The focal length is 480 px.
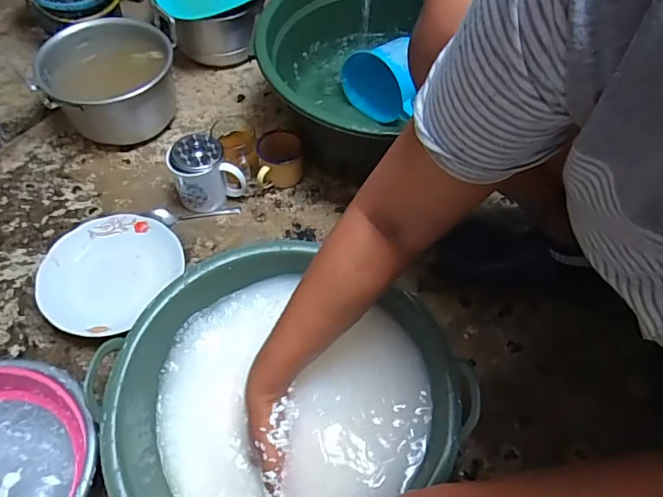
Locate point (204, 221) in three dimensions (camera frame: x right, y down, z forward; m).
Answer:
(-0.204, -0.044, 0.778)

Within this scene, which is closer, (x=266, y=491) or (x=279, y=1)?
(x=266, y=491)

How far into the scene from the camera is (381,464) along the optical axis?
1.639 feet

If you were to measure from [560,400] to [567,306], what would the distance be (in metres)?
0.135

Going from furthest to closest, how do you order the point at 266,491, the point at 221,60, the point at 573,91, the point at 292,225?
1. the point at 221,60
2. the point at 292,225
3. the point at 266,491
4. the point at 573,91

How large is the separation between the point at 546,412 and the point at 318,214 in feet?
1.424

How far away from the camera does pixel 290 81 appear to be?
867mm

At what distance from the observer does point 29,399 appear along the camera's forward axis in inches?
21.96

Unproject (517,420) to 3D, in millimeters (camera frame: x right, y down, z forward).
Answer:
(242, 224, 631)

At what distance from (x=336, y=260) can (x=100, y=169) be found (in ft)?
1.895

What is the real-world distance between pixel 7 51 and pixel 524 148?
1.056 meters

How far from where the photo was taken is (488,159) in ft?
1.017

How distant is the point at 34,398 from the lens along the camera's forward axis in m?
0.558

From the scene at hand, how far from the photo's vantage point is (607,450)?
60.0 cm

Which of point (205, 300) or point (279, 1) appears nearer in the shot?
point (205, 300)

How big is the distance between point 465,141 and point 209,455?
440 mm

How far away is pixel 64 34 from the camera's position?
0.820 metres

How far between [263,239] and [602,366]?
20.28 inches

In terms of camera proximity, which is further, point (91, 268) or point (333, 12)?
point (333, 12)

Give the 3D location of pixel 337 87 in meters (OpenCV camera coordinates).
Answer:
(0.011, -0.290, 0.874)

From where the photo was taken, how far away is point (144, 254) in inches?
28.27

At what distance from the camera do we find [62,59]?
812 millimetres

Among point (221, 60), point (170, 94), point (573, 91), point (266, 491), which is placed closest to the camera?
point (573, 91)
